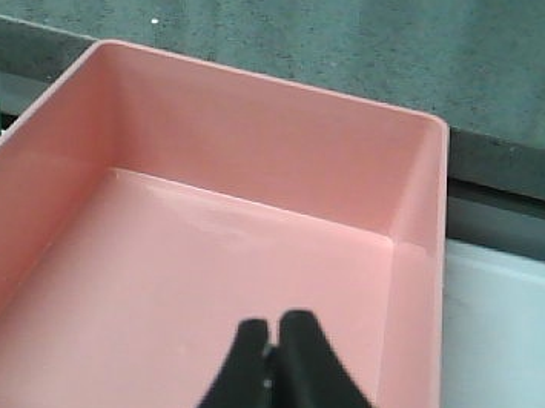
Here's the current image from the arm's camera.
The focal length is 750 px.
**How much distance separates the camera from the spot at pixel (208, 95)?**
0.510 meters.

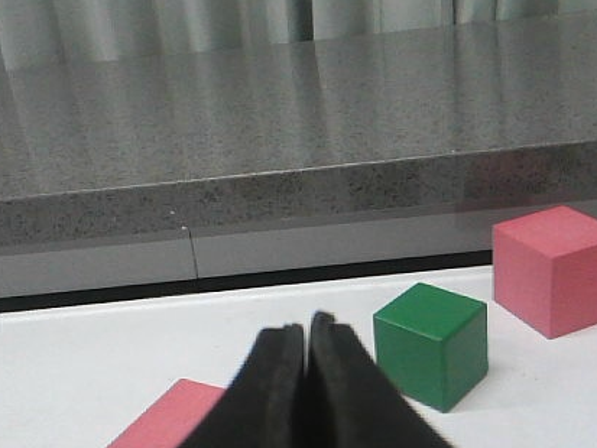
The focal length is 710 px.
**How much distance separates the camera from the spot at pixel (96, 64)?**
1.139 meters.

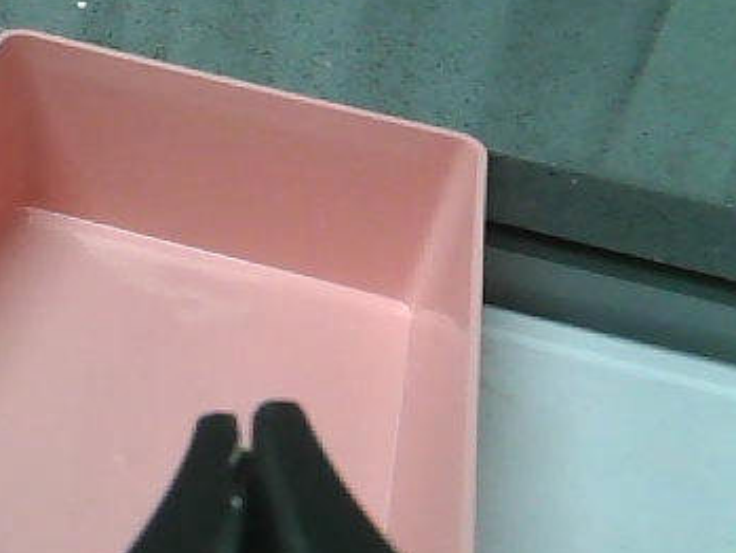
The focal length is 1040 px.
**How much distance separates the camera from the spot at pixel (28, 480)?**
0.403 meters.

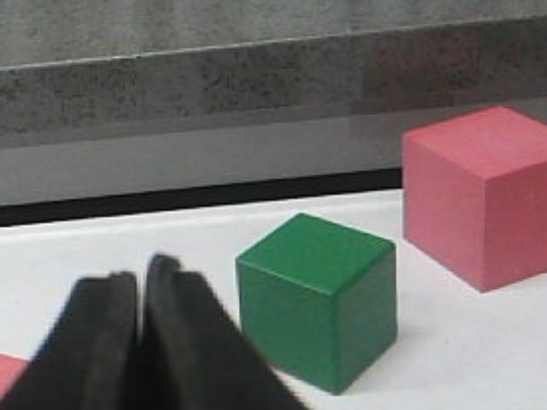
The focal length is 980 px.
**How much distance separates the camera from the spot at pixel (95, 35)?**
0.551 meters.

